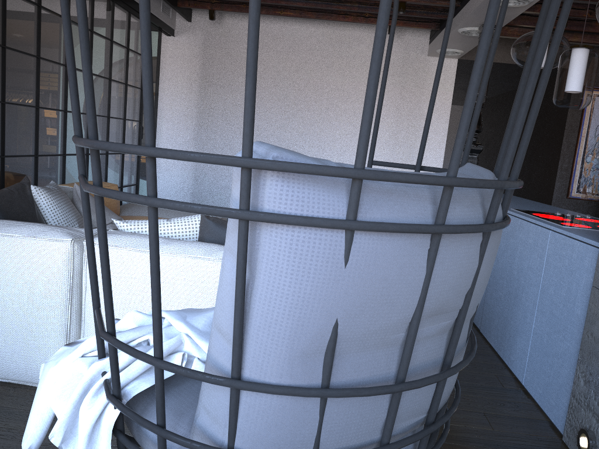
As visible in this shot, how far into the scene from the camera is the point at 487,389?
8.50 feet

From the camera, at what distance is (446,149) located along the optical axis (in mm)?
12673

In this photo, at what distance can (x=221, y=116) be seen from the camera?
7095 millimetres

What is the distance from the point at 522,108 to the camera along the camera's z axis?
663 millimetres

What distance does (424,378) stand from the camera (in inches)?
26.8

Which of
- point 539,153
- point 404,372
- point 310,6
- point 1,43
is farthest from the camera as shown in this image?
point 539,153

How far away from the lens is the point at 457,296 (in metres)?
0.70

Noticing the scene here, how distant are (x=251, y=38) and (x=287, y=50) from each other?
22.1ft

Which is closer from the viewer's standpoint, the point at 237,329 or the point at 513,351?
the point at 237,329

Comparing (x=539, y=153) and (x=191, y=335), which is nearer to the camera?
(x=191, y=335)

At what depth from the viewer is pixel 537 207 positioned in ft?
12.0

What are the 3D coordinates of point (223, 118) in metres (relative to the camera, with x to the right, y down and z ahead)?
(-1.04, -1.50, 7.10)

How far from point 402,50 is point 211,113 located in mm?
2687

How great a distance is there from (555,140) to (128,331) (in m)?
7.39

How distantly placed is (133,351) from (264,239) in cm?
25

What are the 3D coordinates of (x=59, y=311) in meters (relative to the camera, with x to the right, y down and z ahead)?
(-0.97, 0.34, 2.10)

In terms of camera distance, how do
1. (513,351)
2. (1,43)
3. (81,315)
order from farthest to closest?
(1,43) → (513,351) → (81,315)

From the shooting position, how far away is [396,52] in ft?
22.4

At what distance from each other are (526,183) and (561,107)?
544 centimetres

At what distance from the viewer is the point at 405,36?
6.78m

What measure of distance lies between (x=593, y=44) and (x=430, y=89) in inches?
82.1

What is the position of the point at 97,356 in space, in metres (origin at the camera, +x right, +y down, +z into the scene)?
(-0.33, 0.21, 0.84)
